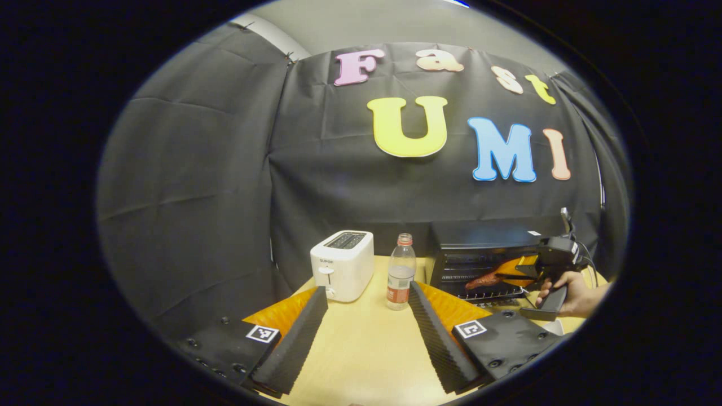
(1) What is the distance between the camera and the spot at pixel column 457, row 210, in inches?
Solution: 26.7 inches
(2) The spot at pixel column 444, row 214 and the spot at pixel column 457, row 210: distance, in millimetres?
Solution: 61 millimetres
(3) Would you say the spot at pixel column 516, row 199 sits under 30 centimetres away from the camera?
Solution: no
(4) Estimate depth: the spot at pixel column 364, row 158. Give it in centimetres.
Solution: 73.4 centimetres
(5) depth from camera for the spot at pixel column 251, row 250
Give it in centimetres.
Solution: 66.3 centimetres
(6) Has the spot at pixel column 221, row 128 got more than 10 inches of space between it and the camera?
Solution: yes
